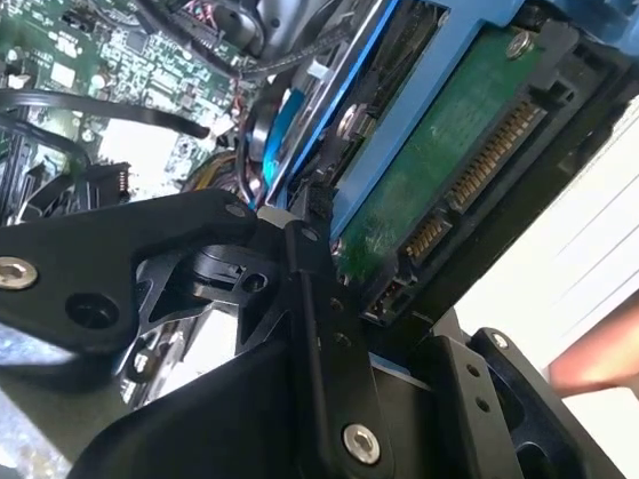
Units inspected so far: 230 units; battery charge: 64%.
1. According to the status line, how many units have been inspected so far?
230 units
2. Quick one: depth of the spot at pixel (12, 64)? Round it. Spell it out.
Thirty centimetres.
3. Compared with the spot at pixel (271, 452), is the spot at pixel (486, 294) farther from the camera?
Yes.
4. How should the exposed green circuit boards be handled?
They should be held by their edges, without touching the components or contacts, and protected from static discharge.
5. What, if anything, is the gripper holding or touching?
The gripper's black fingers are close to the computer parts, but it is not clear whether they are holding or touching anything.
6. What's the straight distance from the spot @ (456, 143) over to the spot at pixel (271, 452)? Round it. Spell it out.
Seven centimetres.
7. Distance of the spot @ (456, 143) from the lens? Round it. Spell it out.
Ten centimetres.
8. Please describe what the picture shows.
The picture shows a black mechanical gripper in front of electronic hardware, including a green circuit board, dark cables, blue parts and a black connector with rows of metal contacts.
